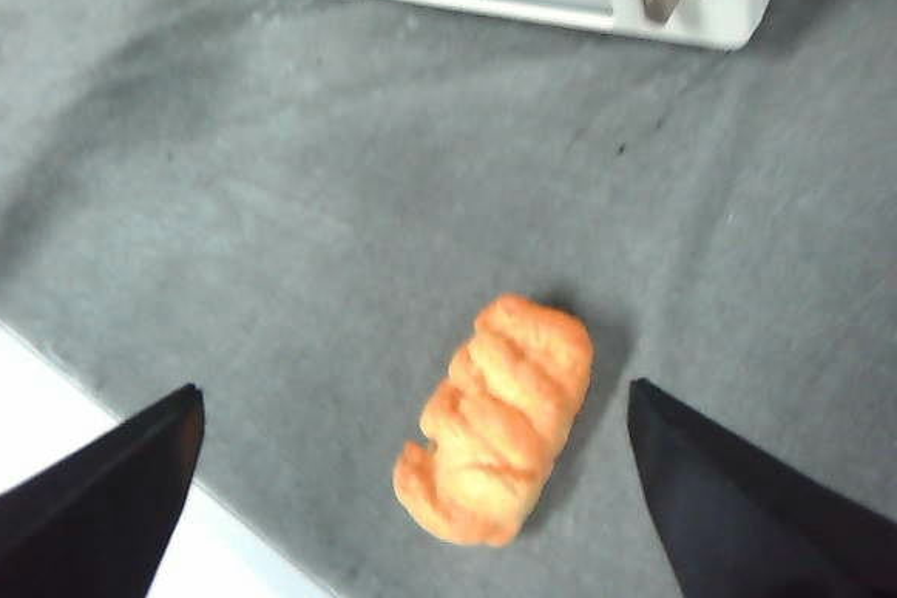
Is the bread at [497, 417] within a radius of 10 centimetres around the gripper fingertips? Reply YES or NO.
NO.
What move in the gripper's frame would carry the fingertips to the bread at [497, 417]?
3.3 centimetres right / 9.8 centimetres down / 13.2 centimetres forward.
